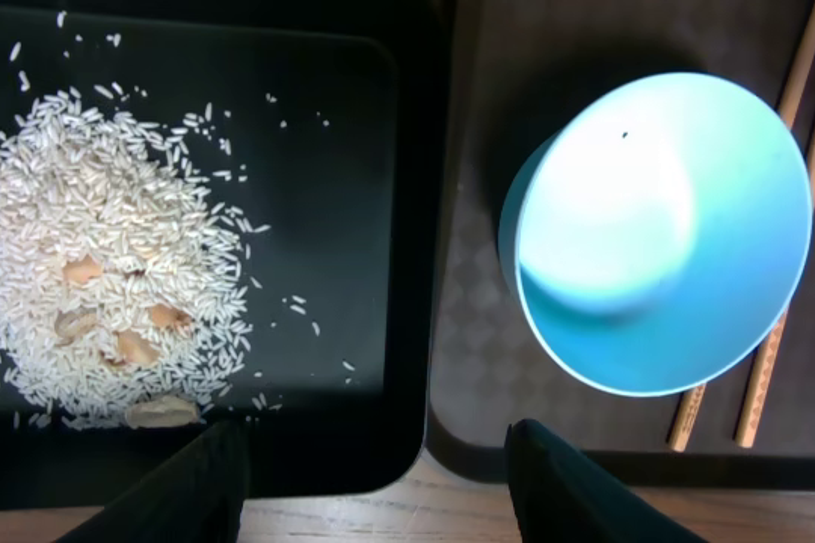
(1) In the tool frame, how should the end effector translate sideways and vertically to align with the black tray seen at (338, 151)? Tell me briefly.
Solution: Move 14 millimetres left and 28 millimetres up.
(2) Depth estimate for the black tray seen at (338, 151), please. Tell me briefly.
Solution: 201 millimetres or so.
